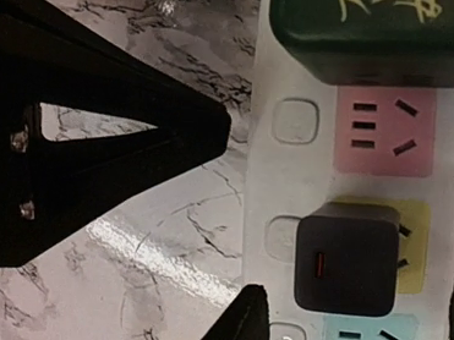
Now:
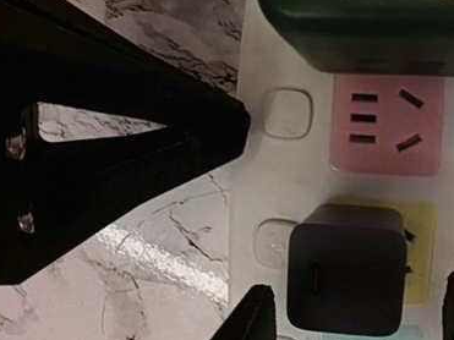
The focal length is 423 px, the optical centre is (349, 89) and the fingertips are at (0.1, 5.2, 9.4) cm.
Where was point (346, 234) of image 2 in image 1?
[344, 225]
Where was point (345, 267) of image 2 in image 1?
[344, 254]
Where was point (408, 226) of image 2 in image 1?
[404, 222]
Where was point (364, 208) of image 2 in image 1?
[364, 205]
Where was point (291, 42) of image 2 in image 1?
[299, 58]
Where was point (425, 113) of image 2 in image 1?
[419, 120]
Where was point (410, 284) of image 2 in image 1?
[405, 274]
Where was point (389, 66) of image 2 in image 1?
[385, 79]
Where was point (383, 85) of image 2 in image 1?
[382, 95]
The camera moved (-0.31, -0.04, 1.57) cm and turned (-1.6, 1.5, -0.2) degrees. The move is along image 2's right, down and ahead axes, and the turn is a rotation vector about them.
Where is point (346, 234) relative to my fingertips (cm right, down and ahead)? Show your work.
Same point in image 1: (344, 225)
Lens distortion: small
With the camera's turn undone = (344, 225) rotated by (1.6, -1.5, 0.2) degrees = (333, 212)
Shift in y = 212 - 234 = -22 px
Pixels from centre = 212 - 89 = 123 px
Depth = (focal length * move down - pixels from centre * move ahead) / shift = (423 * (-0.04) - 123 * 1.57) / (-22) = (-16.92 - 193.11) / (-22) = -210.03 / (-22) = 9.5 cm
Right of the camera = (x - centre x) * depth / focal length = (346 - 349) * 9.5 / 423 = -0.1 cm
Down from the camera = (y - centre y) * depth / focal length = (234 - 89) * 9.5 / 423 = 3.3 cm
From the fingertips = (right, down, depth) - fingertips = (-0.1, 3.3, 9.5) - (0.1, 5.2, 9.4) = (-0.2, -1.9, 0.1) cm
Would closing now pinch that exact spot? maybe
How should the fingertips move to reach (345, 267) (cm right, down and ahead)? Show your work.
Same point in image 1: (344, 254)
Lens distortion: significant, but it mostly cancels in the depth
With the camera's turn undone = (344, 254) rotated by (1.6, -1.5, 0.2) degrees = (332, 241)
Shift in y = 241 - 267 = -26 px
Pixels from centre = 241 - 89 = 152 px
Depth = (focal length * move down - pixels from centre * move ahead) / shift = (423 * (-0.04) - 152 * 1.57) / (-26) = (-16.92 - 238.64) / (-26) = -255.56 / (-26) = 9.8 cm
Right of the camera ≈ -0.1 cm
Down from the camera ≈ 4.4 cm
From the fingertips = (right, down, depth) - fingertips = (-0.1, 4.4, 9.8) - (0.1, 5.2, 9.4) = (-0.2, -0.8, 0.4) cm
Would closing now pinch that exact spot? maybe
